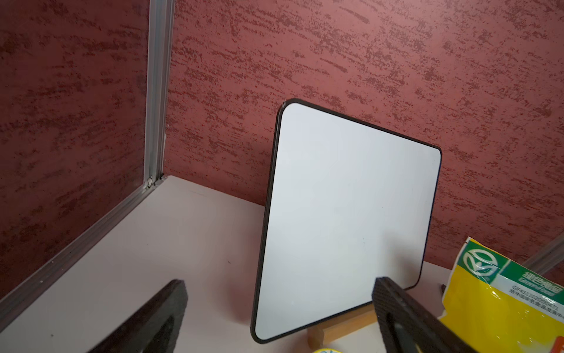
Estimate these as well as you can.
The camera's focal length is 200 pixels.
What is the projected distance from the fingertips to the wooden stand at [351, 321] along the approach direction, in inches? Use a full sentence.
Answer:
Ignoring sideways offset, the wooden stand at [351, 321] is ahead of the fingertips along the tool axis by 4.8 inches.
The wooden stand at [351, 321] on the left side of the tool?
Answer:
no
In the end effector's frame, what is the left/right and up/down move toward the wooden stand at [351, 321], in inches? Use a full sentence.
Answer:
The alignment correction needed for the wooden stand at [351, 321] in gripper coordinates is 4.6 inches to the right and 10.0 inches down.
